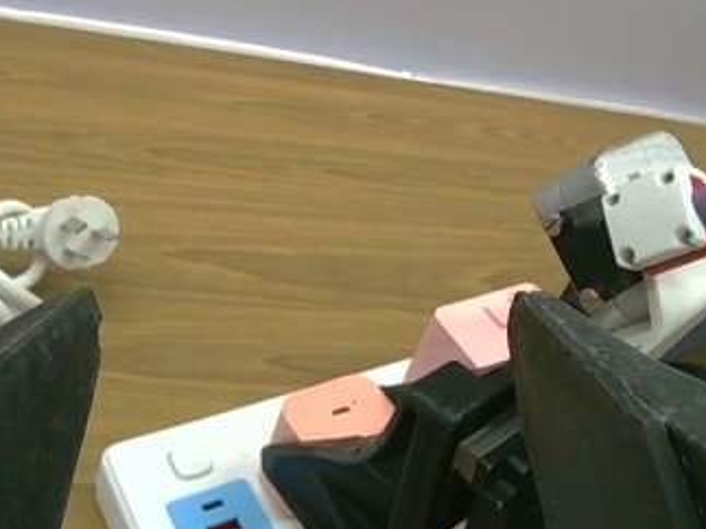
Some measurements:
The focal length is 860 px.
**Question:** Looking at this photo, what's the depth of pixel (x=46, y=503)? Reply in plain English.
**Answer:** In this image, the depth of pixel (x=46, y=503) is roughly 124 mm.

**Question:** Distance of pixel (x=12, y=256) from the lens? Reply in plain English.
**Answer:** The distance from the camera to pixel (x=12, y=256) is 409 mm.

**Question:** How far is pixel (x=586, y=477) from me, looking through this camera? Reply in plain English.
**Answer:** In camera coordinates, pixel (x=586, y=477) has a depth of 110 mm.

